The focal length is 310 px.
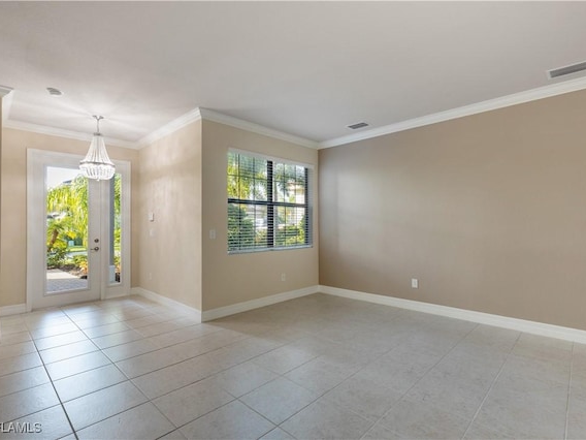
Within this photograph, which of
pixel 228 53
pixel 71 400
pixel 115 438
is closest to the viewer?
pixel 115 438

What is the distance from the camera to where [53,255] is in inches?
192

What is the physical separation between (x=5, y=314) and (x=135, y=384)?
11.1 ft

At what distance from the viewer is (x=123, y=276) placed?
552 cm

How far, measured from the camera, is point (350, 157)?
5282 millimetres

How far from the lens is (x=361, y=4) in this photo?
2093 mm

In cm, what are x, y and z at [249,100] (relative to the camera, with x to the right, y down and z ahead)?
(-53, -146, 378)

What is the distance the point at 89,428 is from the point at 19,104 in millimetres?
3972

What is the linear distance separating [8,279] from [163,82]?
3.74m

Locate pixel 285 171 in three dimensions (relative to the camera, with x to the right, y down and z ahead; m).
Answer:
(-0.13, -0.84, 5.36)

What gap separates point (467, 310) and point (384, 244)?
1.44 meters

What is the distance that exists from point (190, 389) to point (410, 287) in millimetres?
3312

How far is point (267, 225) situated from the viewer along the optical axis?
5062 mm

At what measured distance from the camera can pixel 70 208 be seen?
16.5 feet

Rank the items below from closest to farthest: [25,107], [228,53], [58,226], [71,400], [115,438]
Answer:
[115,438] < [71,400] < [228,53] < [25,107] < [58,226]

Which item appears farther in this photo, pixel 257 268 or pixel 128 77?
pixel 257 268

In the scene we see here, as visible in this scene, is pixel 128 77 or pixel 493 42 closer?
pixel 493 42

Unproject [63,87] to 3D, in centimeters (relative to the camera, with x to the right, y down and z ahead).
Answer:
(-249, -144, 339)

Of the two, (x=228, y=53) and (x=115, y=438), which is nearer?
(x=115, y=438)

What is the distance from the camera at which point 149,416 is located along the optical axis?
2.07 metres

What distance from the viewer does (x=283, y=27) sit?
92.4 inches

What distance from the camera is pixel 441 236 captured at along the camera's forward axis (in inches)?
166

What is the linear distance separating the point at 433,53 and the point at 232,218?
319 centimetres
